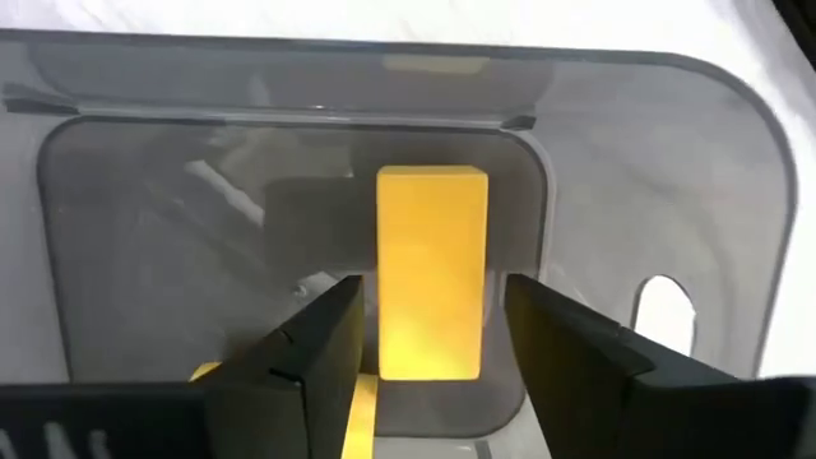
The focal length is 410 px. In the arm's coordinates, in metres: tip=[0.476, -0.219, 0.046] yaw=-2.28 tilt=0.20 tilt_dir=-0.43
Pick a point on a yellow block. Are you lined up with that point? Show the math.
Yellow block: at (431, 270)
Where the gripper would land: (444, 294)
Error right in the image ≈ -0.003 m
Error up in the image ≈ 0.007 m
Image right, in the arm's axes = (cos(yaw), sin(yaw)) = (cos(-2.28), sin(-2.28)) = (-0.651, -0.759)
Image up, in the arm's axes = (-sin(yaw), cos(yaw)) = (0.759, -0.651)
Move = error right * image right + error up * image up = -0.003 * (-0.651, -0.759) + 0.007 * (0.759, -0.651) = (0.007, -0.002) m
New position = tip + move = (0.476, -0.219) + (0.007, -0.002) = (0.483, -0.221) m
Length of the move = sqrt(0.007^2 + (-0.002)^2) = 0.007 m
Lined up (within 0.02 m)? 0.007 < 0.02, so yes
